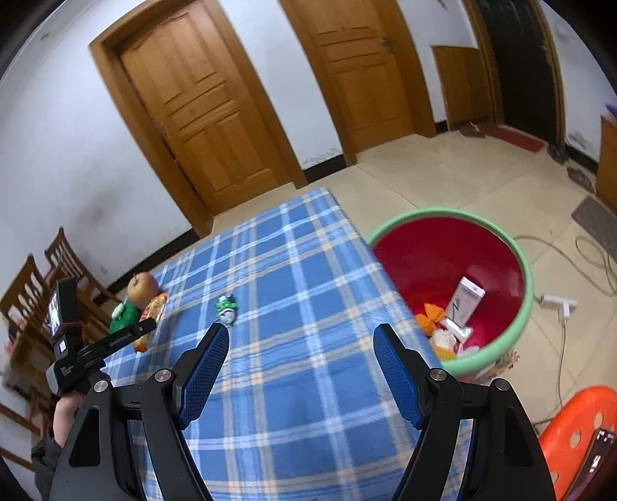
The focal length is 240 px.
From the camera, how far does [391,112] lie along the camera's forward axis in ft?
5.73

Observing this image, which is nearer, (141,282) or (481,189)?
(141,282)

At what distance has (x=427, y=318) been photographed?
0.44m

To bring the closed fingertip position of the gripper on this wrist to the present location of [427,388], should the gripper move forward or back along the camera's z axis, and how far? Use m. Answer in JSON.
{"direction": "back", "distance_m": 0.064}

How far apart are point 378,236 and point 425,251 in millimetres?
98

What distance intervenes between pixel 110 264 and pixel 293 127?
203.7 cm

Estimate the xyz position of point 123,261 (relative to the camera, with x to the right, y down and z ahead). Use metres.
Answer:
(-1.676, -0.019, 1.771)

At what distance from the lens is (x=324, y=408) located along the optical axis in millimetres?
176

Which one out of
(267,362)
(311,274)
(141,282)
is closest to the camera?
(267,362)

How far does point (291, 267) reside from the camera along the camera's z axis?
1.050ft

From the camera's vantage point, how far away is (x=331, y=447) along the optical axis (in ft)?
0.48

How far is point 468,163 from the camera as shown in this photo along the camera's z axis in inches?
50.34

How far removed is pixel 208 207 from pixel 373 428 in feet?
7.06

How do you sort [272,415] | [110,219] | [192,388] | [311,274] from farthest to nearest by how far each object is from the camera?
[110,219] > [311,274] > [272,415] > [192,388]

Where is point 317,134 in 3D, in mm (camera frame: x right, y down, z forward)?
(104, -954, 1580)

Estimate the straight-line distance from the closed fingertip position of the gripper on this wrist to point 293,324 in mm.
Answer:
128

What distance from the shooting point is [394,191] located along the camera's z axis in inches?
52.59

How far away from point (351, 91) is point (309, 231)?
187.2 centimetres

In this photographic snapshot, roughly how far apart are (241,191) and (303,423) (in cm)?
200.4

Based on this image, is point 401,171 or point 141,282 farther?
point 401,171

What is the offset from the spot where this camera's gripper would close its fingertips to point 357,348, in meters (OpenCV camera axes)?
(0.048, 0.041, 0.077)

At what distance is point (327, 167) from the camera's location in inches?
69.06

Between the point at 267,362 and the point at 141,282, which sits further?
the point at 141,282

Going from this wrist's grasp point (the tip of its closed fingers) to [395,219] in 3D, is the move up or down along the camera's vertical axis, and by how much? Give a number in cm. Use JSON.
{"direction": "up", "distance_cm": 10.2}

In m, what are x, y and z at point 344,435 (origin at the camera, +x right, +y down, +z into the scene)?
(0.032, 0.136, 0.152)

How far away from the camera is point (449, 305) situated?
0.38m

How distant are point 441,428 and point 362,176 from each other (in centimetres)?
172.9
